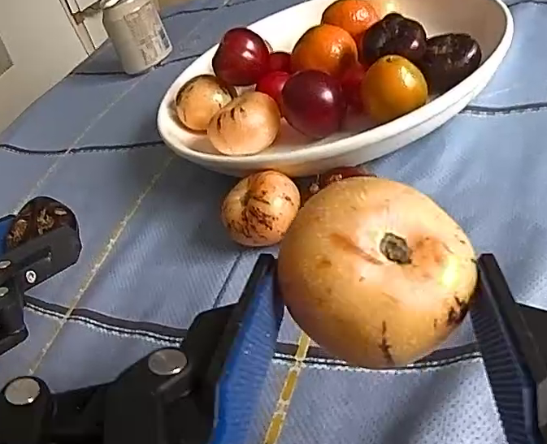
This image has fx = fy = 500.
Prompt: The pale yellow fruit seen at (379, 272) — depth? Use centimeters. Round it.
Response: 11cm

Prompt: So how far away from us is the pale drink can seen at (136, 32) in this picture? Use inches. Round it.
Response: 21in

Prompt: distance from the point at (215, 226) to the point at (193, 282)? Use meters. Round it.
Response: 0.04m

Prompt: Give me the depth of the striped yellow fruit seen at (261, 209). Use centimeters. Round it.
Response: 24cm

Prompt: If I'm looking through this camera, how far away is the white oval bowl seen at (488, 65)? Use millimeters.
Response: 238mm

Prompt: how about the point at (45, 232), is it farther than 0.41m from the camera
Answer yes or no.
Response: No

